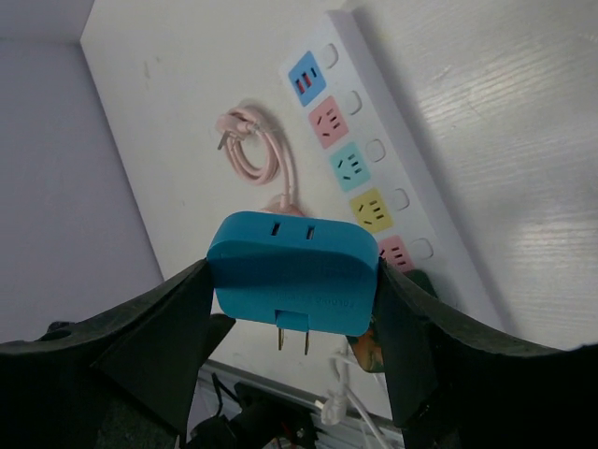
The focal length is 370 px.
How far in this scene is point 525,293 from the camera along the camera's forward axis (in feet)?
0.869

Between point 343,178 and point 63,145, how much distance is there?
665 mm

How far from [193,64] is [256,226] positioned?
16.65 inches

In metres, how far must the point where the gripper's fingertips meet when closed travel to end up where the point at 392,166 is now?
0.158

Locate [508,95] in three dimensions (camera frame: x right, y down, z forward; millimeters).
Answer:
(131, -82, 236)

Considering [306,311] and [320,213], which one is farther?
[320,213]

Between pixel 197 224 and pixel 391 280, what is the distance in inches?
20.88

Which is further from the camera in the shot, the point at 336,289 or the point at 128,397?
the point at 336,289

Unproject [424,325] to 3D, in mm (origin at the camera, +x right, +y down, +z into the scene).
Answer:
(26, 23, 81)

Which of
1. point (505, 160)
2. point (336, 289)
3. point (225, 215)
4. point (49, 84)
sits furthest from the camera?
point (49, 84)

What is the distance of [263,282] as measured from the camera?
0.140 meters

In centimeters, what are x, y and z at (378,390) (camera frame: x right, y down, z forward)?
(8.1, 18.8, 40.9)

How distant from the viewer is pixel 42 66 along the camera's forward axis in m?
0.717

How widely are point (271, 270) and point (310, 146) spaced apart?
25.7 cm

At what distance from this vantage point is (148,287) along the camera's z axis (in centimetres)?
78.4

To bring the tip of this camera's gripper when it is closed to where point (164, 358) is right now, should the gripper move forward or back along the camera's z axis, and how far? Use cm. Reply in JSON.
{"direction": "back", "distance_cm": 5.3}

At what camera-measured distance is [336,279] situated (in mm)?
132

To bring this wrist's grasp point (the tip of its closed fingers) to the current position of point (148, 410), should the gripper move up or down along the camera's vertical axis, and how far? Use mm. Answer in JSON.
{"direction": "down", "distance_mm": 26}

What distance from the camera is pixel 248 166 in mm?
454

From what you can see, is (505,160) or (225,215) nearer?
(505,160)

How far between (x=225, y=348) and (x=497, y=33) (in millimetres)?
630

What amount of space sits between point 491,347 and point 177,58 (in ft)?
1.790

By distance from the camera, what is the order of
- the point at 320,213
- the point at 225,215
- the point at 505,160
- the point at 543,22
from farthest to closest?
the point at 225,215 > the point at 320,213 > the point at 505,160 > the point at 543,22

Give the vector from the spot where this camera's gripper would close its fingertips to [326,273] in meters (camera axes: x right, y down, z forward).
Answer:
(0.012, 0.000, -0.018)

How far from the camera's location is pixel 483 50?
23.8cm

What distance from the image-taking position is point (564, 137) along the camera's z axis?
0.725ft

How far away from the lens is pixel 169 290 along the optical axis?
106 mm
